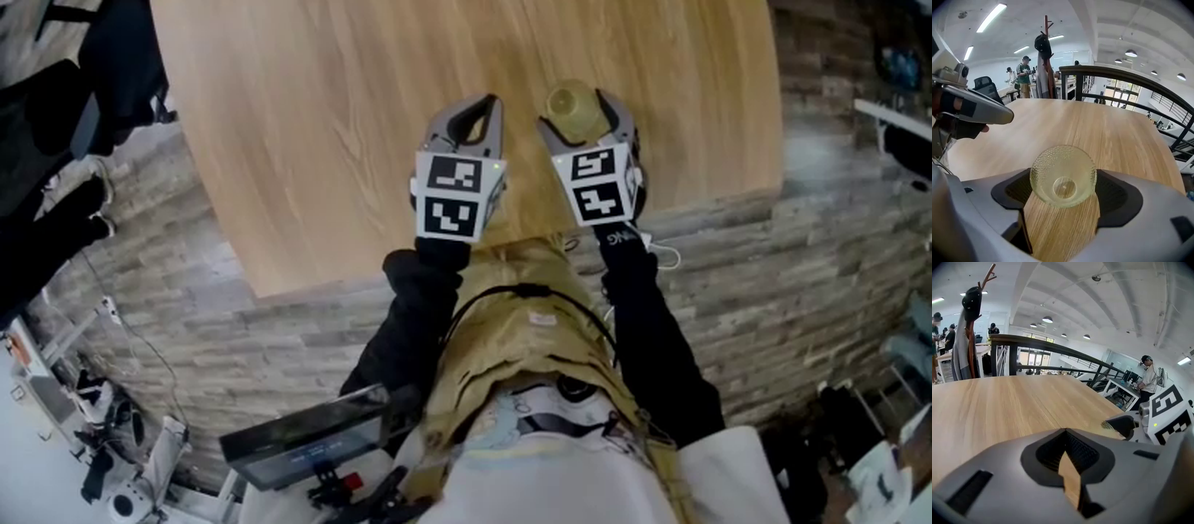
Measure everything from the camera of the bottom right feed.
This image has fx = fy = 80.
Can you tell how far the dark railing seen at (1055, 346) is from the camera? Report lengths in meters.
0.639
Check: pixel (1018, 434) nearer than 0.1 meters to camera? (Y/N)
N.
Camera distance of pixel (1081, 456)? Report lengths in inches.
2.6
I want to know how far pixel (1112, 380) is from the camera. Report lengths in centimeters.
152.5
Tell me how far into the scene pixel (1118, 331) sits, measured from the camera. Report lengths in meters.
3.469
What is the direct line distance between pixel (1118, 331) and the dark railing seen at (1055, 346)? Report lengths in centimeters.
585.3
